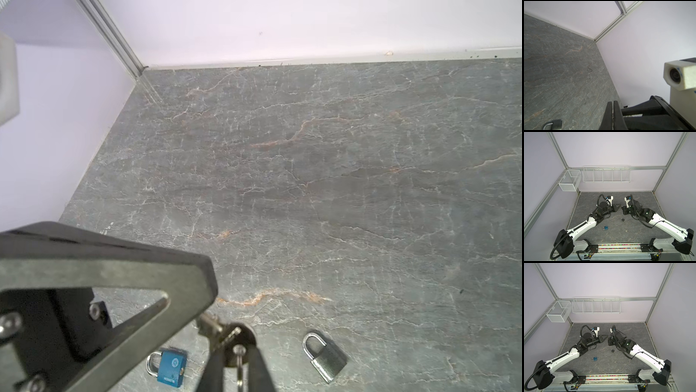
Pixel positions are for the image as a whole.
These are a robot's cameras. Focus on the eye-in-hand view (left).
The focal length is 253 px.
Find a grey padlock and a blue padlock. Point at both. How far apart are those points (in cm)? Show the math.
Grey padlock: pixel (327, 358), depth ≈ 30.2 cm
Blue padlock: pixel (171, 367), depth ≈ 35.5 cm
Offset in the image plane ≈ 20.3 cm
Depth offset = 35.5 - 30.2 = 5.3 cm
Total distance = sqrt(offset in the image plane^2 + depth offset^2) = sqrt(20.3^2 + 5.3^2) = 21.0 cm
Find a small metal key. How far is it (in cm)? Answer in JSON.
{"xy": [238, 333], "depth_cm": 9.5}
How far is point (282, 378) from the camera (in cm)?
31.9
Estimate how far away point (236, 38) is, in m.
0.560
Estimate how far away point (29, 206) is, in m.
0.560
